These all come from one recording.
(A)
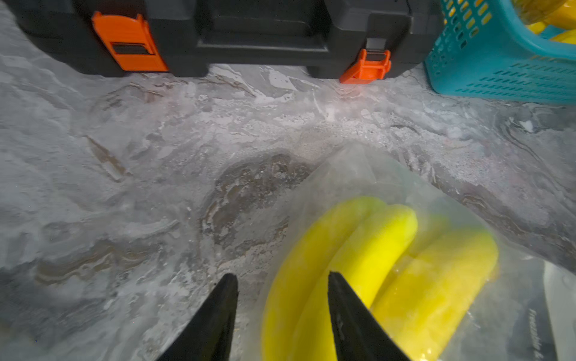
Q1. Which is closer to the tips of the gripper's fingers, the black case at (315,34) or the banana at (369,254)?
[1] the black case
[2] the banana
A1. 2

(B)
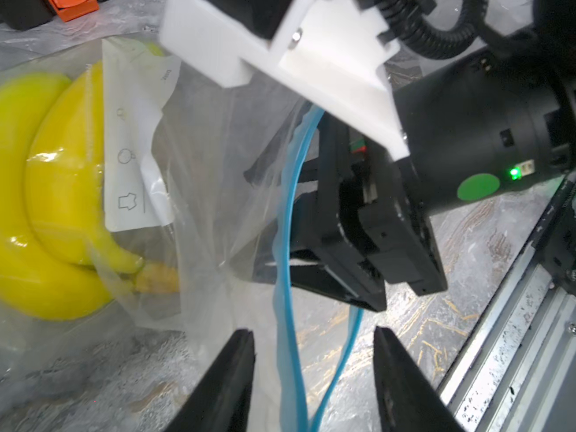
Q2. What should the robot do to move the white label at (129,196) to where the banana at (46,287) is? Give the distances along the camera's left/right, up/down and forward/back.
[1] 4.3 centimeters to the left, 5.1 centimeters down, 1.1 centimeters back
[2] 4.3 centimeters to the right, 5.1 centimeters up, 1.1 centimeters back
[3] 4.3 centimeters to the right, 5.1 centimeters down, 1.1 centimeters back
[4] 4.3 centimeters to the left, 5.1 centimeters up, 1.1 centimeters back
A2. 1

